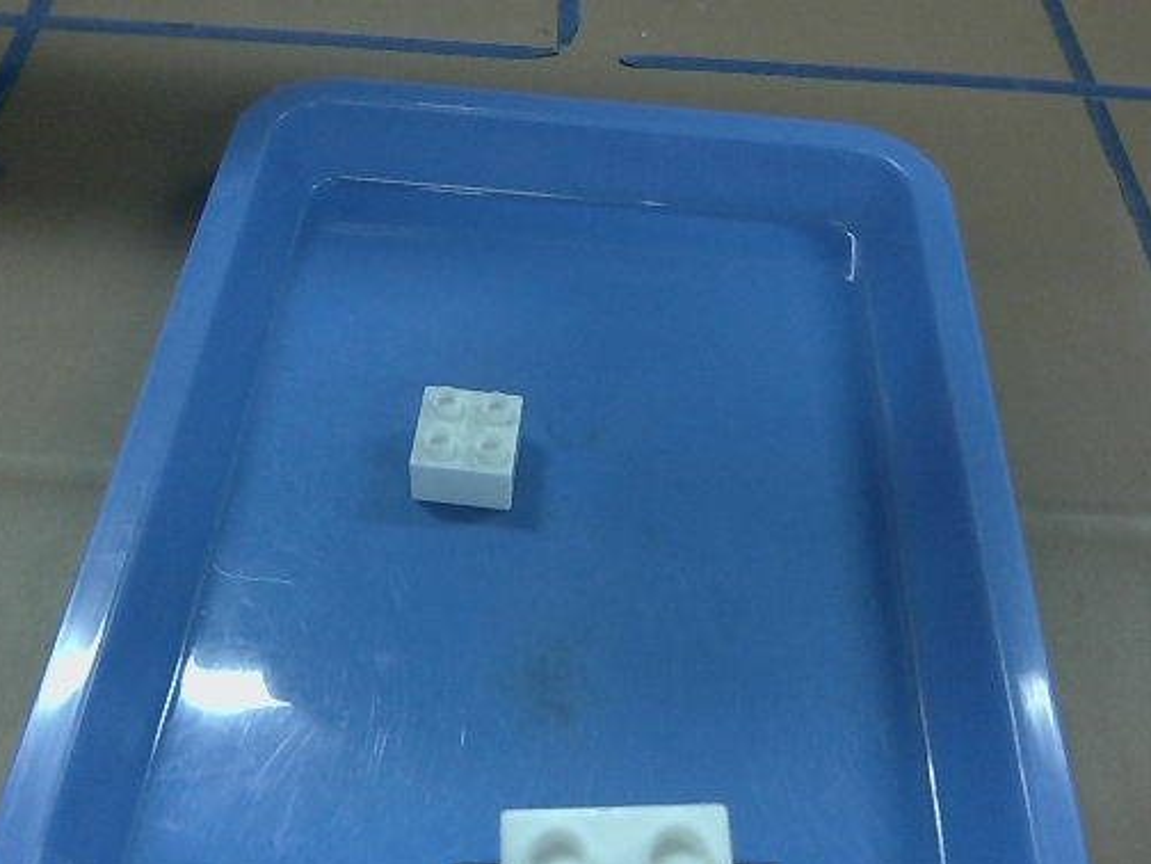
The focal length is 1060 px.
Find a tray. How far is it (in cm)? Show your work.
Location: (747, 595)
Edges: (84, 555), (1025, 573)
Size in the image = √((1025 − 84)² + (573 − 555)²) = 941 px
True size ≈ 26.3 cm
Depth = focal length × true size ÷ size in the image = 1060 × 26.3 ÷ 941 = 29.6 cm
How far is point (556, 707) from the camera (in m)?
0.30
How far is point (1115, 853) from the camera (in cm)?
29.2
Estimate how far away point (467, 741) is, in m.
0.30
